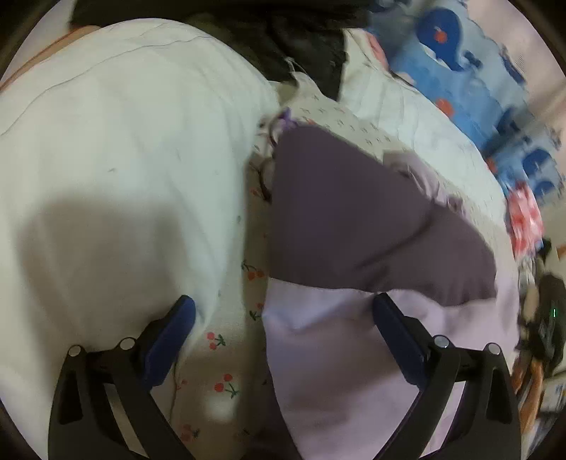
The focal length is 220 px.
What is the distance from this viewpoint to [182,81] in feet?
0.37

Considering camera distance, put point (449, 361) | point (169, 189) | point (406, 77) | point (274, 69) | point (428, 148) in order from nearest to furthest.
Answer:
point (449, 361) → point (169, 189) → point (274, 69) → point (428, 148) → point (406, 77)

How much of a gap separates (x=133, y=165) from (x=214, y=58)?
0.14 meters

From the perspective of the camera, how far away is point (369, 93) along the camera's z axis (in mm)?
375

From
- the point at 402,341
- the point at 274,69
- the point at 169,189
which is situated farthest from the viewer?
the point at 274,69

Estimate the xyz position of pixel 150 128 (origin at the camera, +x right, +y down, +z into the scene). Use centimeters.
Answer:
(-7.3, -5.9, 9.4)

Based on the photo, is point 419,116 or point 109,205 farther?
point 419,116

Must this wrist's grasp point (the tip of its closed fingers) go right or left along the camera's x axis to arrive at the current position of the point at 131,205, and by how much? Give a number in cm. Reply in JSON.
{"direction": "left", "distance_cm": 7.2}

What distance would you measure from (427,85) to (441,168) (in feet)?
1.31

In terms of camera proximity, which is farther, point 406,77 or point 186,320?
point 406,77

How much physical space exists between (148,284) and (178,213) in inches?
1.59

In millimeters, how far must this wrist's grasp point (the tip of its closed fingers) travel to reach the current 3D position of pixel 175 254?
67

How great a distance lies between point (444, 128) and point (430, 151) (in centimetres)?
17.4

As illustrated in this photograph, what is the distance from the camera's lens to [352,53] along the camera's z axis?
338 mm

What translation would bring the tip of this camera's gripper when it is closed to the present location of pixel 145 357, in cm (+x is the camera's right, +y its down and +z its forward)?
(-4.8, 0.8, -7.5)

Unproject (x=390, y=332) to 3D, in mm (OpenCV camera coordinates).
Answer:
(50, 45, 86)

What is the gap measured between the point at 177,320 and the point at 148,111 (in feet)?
0.37

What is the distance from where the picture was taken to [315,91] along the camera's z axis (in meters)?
0.30

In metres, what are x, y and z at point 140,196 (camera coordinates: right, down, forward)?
(-0.070, -0.019, 0.089)

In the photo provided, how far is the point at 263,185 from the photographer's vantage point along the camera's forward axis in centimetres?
18.7

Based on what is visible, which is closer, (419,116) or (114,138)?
(114,138)

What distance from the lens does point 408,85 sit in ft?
1.49

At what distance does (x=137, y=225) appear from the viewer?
0.286 feet

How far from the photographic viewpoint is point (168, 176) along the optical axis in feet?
0.34

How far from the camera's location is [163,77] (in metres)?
0.10

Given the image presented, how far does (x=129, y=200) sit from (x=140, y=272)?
35 millimetres

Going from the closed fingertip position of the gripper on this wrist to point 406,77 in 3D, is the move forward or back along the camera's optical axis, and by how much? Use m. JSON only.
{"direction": "forward", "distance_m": 0.377}
